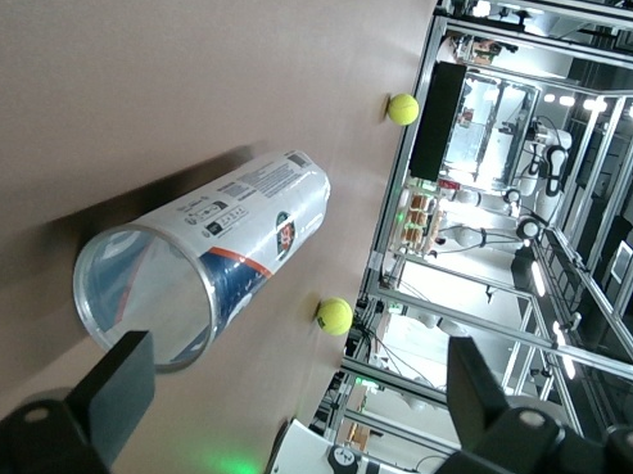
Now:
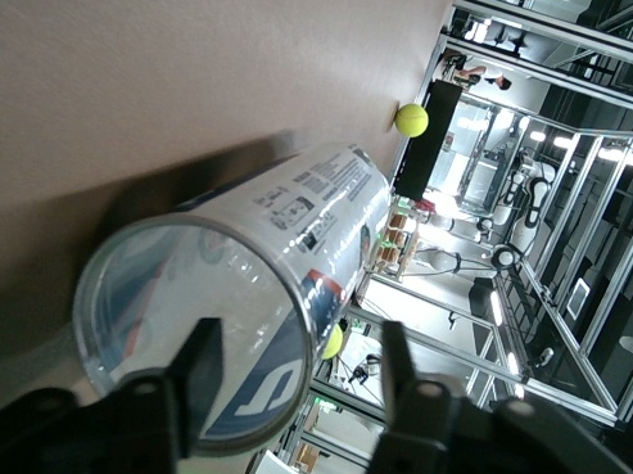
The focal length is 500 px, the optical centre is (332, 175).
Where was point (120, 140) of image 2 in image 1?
[91, 180]
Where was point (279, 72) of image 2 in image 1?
[220, 108]
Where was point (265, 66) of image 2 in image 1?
[203, 107]
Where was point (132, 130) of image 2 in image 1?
[99, 172]
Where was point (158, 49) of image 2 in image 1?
[108, 122]
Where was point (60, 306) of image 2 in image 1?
[68, 282]
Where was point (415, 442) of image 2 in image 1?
on the gripper
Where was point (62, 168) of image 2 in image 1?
[55, 202]
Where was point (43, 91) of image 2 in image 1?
[37, 163]
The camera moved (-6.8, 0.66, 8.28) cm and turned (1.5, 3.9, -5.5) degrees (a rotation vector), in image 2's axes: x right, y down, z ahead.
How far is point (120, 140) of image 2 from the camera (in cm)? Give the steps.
Match in image 1: (91, 180)
Lens distortion: small
Without the rotation = (91, 180) rotated by (-1.5, -3.9, 5.5) degrees = (48, 168)
Parallax in x = 48 - 120 = -72 px
Pixels from centre = 48 - 332 = -284 px
Depth = (focal length × move right - pixels from centre × move ahead) / parallax = (500 × (-6.8) - (-284) × 8.28) / (-72) = (-3400 - (-2351.52)) / (-72) = -1048.48 / (-72) = 14.6 cm
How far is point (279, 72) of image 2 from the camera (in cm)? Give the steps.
Match in image 1: (220, 108)
Lens distortion: small
Without the rotation = (220, 108) rotated by (-1.5, -3.9, 5.5) degrees = (191, 108)
Parallax in x = 191 - 279 = -88 px
Pixels from centre = 191 - 332 = -141 px
Depth = (focal length × move right - pixels from centre × move ahead) / parallax = (500 × (-6.8) - (-141) × 8.28) / (-88) = (-3400 - (-1167.48)) / (-88) = -2232.52 / (-88) = 25.4 cm
